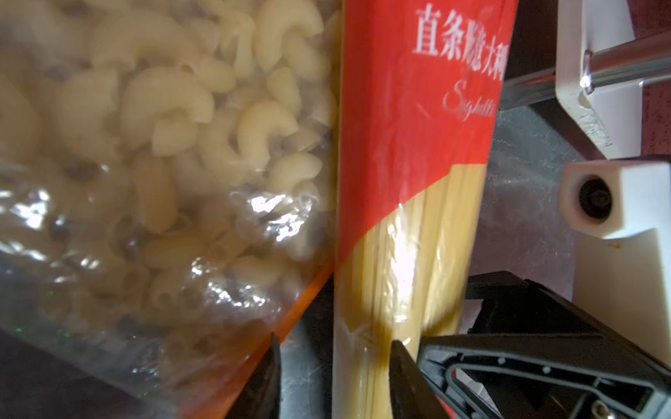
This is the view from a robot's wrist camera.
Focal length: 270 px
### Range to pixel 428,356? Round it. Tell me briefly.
Measured from the camera, pixel 428,356 is 11 cm away.

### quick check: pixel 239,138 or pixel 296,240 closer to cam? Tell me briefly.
For pixel 239,138 versus pixel 296,240, closer to the camera is pixel 239,138.

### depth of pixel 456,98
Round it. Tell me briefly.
Pixel 456,98 is at a depth of 9 cm.

